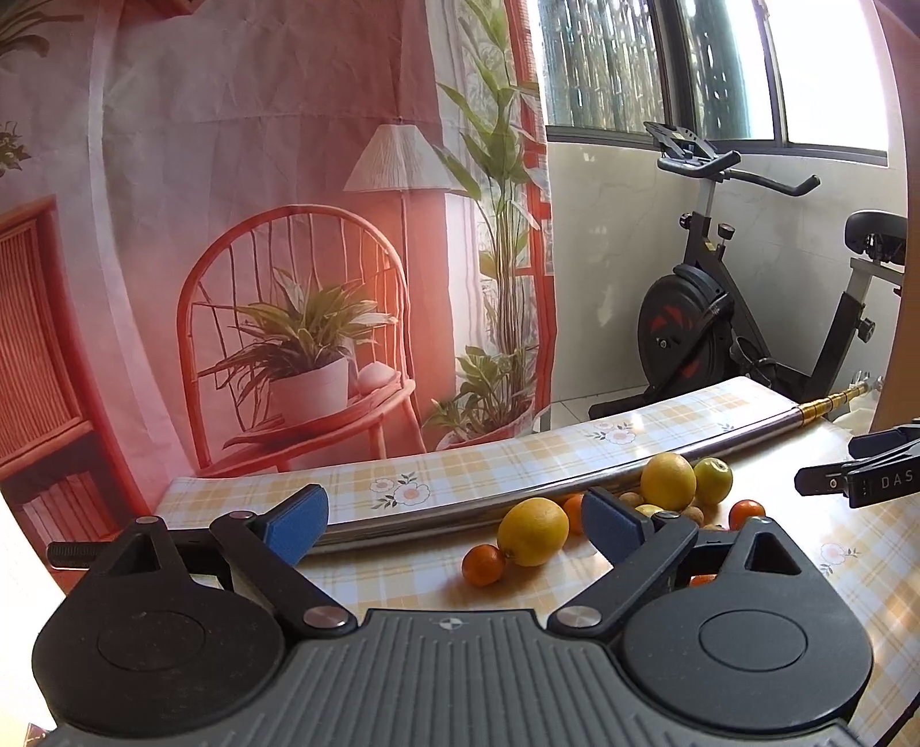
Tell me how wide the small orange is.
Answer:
1.4 in or so.
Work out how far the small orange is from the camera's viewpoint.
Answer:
About 12.2 in from the camera.
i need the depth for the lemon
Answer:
Maybe 12.4 in.
